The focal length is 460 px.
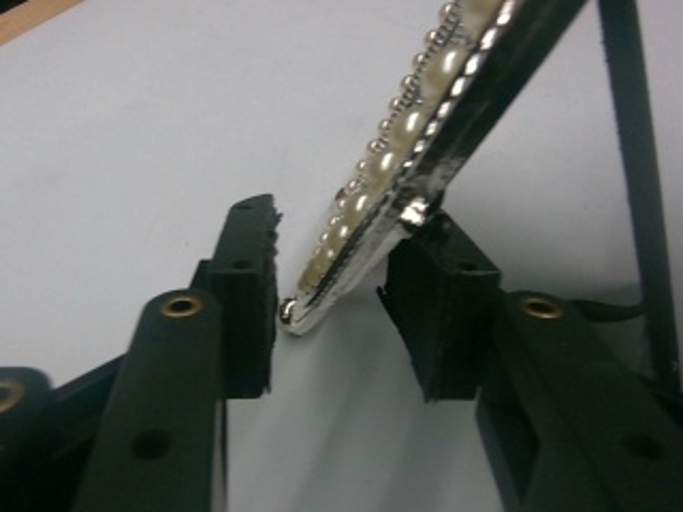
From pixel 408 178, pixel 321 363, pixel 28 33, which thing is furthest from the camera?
pixel 28 33

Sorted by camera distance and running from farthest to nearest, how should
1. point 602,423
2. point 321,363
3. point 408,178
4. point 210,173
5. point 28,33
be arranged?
point 28,33 > point 210,173 > point 321,363 > point 408,178 > point 602,423

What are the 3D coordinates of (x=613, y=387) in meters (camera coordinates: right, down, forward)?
(0.034, 0.016, 0.061)

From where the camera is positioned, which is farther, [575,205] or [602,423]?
[575,205]

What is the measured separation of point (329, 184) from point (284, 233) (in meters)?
0.034

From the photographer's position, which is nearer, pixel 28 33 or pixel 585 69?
pixel 585 69

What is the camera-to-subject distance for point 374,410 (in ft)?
0.452

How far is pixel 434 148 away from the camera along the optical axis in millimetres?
74

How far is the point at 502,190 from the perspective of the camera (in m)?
0.198

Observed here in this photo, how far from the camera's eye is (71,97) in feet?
0.818

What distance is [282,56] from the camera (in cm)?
27.5

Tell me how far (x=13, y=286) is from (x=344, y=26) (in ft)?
0.801

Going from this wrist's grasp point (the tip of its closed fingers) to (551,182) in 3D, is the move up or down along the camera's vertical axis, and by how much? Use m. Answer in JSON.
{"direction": "up", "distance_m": 0.026}

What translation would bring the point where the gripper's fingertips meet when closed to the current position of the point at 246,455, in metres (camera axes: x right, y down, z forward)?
(-0.023, 0.061, 0.021)

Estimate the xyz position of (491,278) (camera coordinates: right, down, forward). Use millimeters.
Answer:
(25, 4, 81)

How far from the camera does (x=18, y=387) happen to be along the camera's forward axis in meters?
0.056

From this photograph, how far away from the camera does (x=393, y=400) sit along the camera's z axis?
0.140 meters

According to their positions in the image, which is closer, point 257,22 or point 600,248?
point 600,248

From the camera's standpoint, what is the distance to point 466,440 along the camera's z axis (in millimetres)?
133

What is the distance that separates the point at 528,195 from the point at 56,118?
9.37 inches

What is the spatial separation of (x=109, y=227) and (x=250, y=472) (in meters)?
0.117

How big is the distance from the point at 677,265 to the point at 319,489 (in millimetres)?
147

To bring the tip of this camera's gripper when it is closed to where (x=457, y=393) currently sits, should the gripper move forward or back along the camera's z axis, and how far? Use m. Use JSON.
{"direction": "back", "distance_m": 0.021}

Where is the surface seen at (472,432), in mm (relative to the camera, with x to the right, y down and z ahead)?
(37, 50, 134)

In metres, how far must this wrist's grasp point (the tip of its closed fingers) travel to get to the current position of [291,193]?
0.094

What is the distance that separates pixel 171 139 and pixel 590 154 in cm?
19.4

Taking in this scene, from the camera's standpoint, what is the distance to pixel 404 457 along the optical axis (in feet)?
0.425
